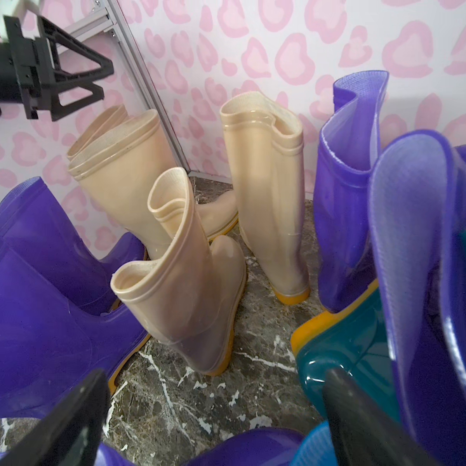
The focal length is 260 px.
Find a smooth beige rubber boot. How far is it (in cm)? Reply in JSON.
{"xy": [263, 131], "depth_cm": 30.6}
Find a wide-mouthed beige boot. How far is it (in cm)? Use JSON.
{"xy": [116, 167], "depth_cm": 35.9}
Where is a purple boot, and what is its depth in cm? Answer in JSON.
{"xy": [30, 222], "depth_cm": 38.2}
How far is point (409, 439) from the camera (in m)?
0.06
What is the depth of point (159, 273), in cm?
20.6
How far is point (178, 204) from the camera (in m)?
0.27
